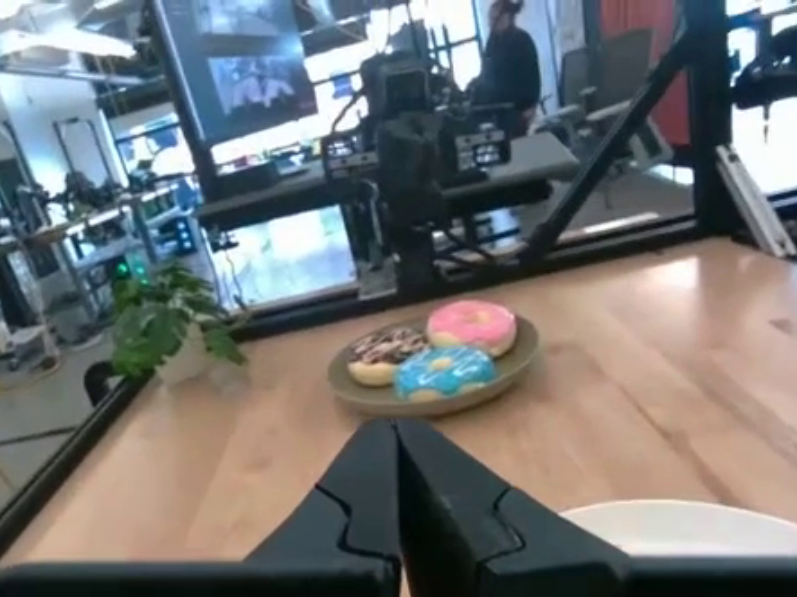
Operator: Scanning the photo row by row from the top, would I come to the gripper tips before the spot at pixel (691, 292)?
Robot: No.
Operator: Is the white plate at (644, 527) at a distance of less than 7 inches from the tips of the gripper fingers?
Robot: No
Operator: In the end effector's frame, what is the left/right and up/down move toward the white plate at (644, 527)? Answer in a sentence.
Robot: In the tool frame, pointing the fingers straight at the white plate at (644, 527) calls for a shift of 5.8 inches right and 5.4 inches down.
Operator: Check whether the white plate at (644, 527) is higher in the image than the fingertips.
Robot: No.
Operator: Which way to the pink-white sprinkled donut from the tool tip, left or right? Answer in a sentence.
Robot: The pink-white sprinkled donut lies to the gripper's right.
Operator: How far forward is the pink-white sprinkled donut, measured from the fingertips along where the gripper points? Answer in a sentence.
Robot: Looking down the gripper's axis, the fingertips are behind the pink-white sprinkled donut by 15.4 inches.
